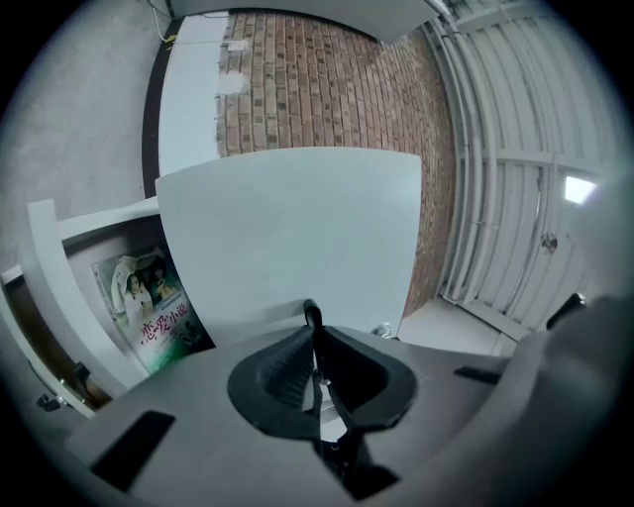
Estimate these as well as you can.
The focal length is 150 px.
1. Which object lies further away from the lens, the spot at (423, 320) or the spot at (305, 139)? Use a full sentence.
Between the spot at (423, 320) and the spot at (305, 139), the greater distance from the camera belongs to the spot at (423, 320).
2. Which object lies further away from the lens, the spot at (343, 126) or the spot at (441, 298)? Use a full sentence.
Between the spot at (343, 126) and the spot at (441, 298), the greater distance from the camera belongs to the spot at (441, 298).
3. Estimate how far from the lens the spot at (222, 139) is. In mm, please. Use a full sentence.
From the lens, the spot at (222, 139) is about 523 mm away.
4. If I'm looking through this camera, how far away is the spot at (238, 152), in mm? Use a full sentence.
Relative to the camera, the spot at (238, 152) sits at a depth of 574 mm.
